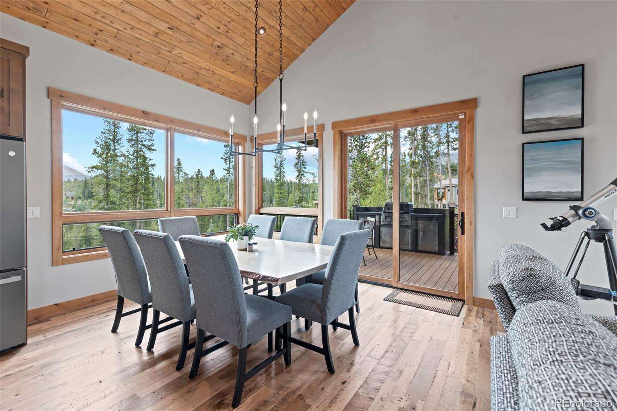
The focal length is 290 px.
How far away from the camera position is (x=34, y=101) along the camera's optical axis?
2938mm

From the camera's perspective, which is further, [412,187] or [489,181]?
[412,187]

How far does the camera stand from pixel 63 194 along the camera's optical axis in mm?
3236

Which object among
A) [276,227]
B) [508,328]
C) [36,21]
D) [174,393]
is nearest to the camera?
[508,328]

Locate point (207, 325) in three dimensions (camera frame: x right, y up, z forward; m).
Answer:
(-0.66, -0.79, 1.88)

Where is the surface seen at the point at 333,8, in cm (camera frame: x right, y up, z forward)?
(36, 284, 414)

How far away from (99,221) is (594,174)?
5333 millimetres

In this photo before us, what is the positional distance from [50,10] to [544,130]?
200 inches

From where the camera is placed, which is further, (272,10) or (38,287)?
(272,10)

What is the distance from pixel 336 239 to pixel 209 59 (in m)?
3.15

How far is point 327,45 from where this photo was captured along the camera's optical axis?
4.45 metres

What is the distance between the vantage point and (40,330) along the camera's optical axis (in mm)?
2701

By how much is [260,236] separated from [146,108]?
7.63ft

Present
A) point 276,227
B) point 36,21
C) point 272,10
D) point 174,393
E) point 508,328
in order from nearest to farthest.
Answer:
point 508,328, point 174,393, point 36,21, point 272,10, point 276,227

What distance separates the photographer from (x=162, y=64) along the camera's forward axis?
12.8 feet

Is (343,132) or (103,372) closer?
(103,372)

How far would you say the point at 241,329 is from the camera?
1703mm

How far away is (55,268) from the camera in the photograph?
311cm

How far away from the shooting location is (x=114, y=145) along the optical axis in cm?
369

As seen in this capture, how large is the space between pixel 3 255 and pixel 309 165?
3682 millimetres

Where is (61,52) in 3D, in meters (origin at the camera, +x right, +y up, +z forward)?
(-2.68, 1.65, 3.10)

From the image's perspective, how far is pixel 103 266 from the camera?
11.5ft

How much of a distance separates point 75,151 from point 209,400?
10.6ft
